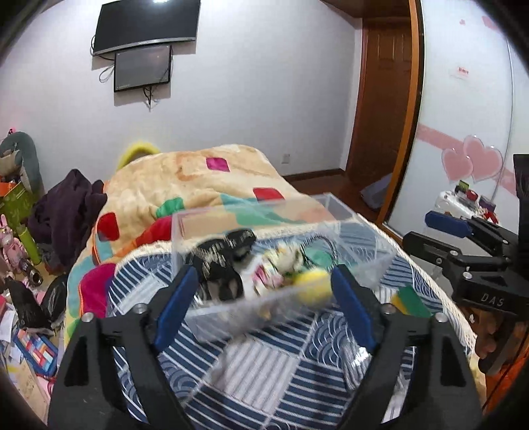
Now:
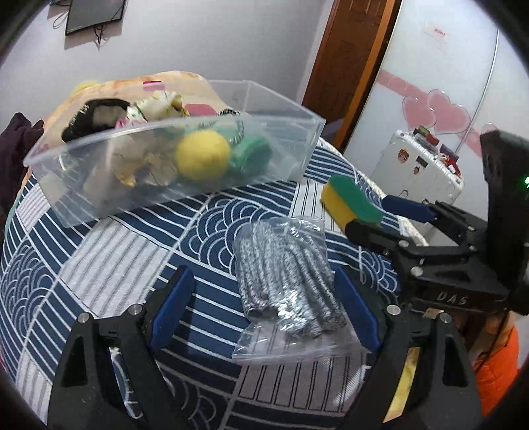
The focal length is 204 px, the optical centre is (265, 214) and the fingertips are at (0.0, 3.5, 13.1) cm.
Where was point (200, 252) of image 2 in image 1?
[317, 356]
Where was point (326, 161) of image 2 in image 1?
[396, 270]
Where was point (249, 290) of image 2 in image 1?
[351, 378]
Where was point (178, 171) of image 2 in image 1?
[300, 304]
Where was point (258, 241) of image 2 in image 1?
[354, 347]
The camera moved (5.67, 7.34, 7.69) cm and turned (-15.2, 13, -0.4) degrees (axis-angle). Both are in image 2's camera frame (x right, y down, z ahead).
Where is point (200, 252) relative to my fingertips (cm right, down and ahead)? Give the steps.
In image 1: (317, 356)
Lens distortion: too large to triangulate
Depth by eye ~ 13.7 cm
Right of the camera ~ -4.6 cm
Down from the camera ~ 2.7 cm
From the fingertips = (right, down, depth) - fingertips = (-4.6, 2.7, 13.7) - (0.0, 3.5, 13.1) = (-4.6, -0.8, 0.6) cm
Is that point where the fingertips would close? maybe
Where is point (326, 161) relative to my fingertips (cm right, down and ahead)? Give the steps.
In image 1: (396, 270)
Lens distortion: too large to triangulate
Depth by eye ~ 25.9 cm
Right of the camera ~ 8.2 cm
Down from the camera ~ -7.0 cm
From the fingertips = (right, down, depth) - fingertips = (8.2, -7.0, 25.9) - (0.0, 3.5, 13.1) = (8.2, -10.5, 12.8) cm
Is that point where the fingertips would close? no
